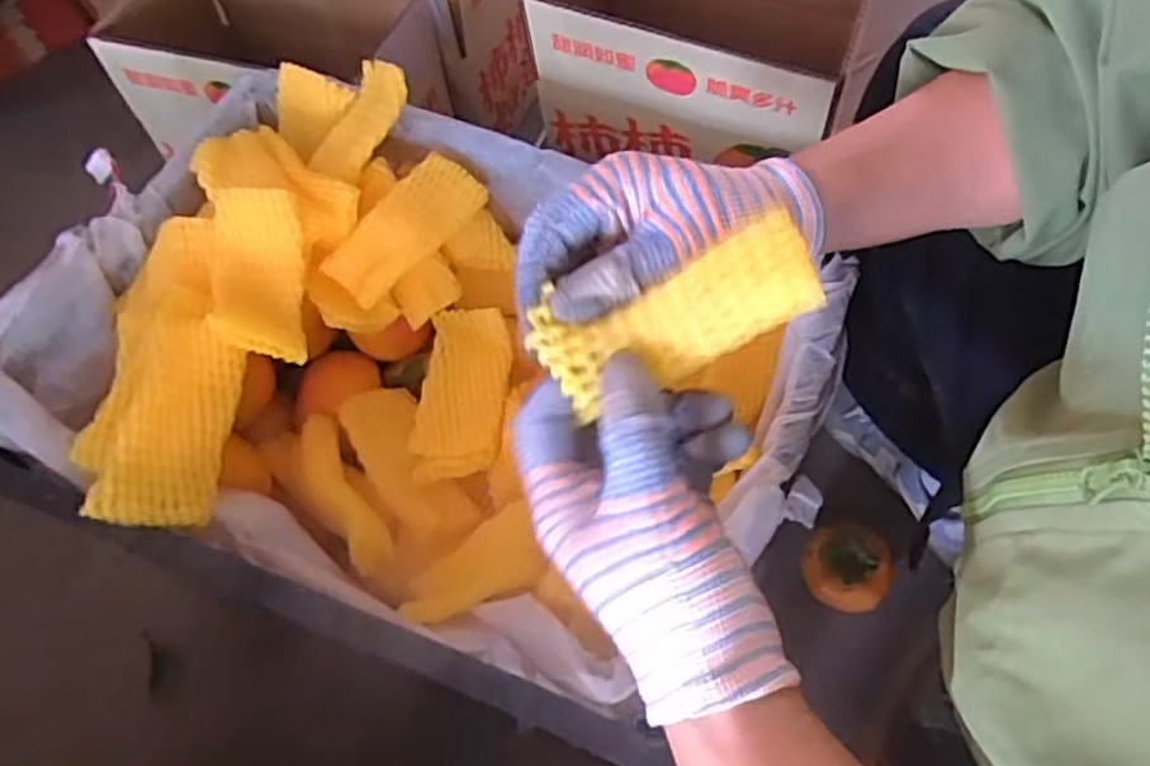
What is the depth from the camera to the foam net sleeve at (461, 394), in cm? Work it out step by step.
Opposite edges: (477, 309), (448, 479)
Physical size across the view ≈ 11.9 cm
Size in pixels = √((477 - 448)² + (479 - 309)²) = 172 px
Focal length ≈ 780 px
Depth = focal length × physical size / size in pixels = 780 × 11.9 / 172 = 54.0 cm
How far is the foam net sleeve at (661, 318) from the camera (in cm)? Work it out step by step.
Opposite edges: (538, 364), (814, 258)
Physical size across the view ≈ 11.4 cm
Size in pixels = √((814 - 538)² + (364 - 258)²) = 296 px
Depth = focal length × physical size / size in pixels = 780 × 11.4 / 296 = 30.0 cm
